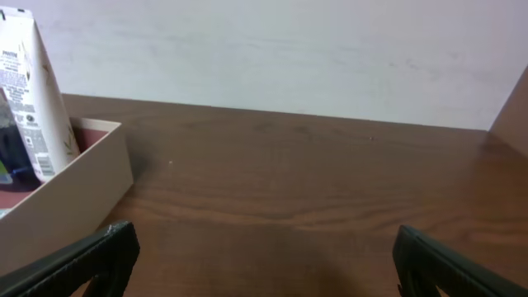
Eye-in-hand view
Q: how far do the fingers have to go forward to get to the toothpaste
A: 187 mm
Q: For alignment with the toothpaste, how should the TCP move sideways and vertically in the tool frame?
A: left by 228 mm, then up by 22 mm
